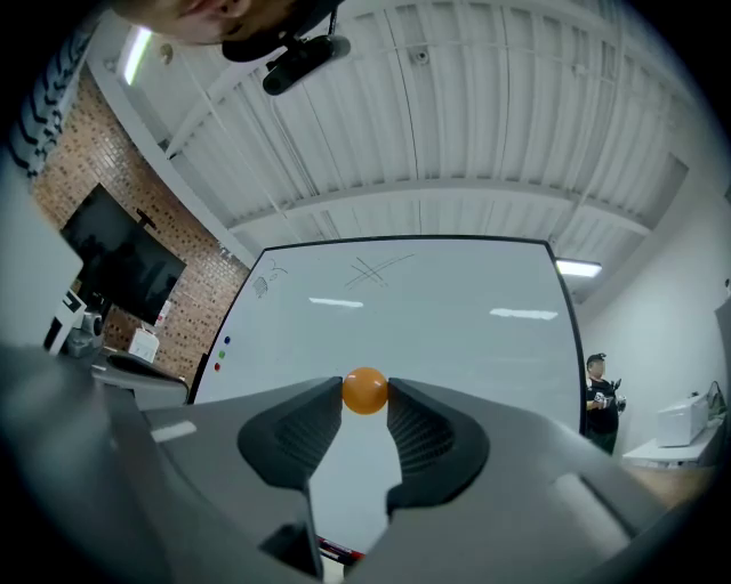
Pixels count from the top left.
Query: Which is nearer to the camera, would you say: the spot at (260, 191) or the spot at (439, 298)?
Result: the spot at (439, 298)
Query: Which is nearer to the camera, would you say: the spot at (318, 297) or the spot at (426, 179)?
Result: the spot at (318, 297)
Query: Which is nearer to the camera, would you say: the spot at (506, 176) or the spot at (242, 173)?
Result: the spot at (506, 176)
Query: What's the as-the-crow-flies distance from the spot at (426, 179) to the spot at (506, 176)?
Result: approx. 80.3cm
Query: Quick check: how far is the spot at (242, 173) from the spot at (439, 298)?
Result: approx. 238.0cm
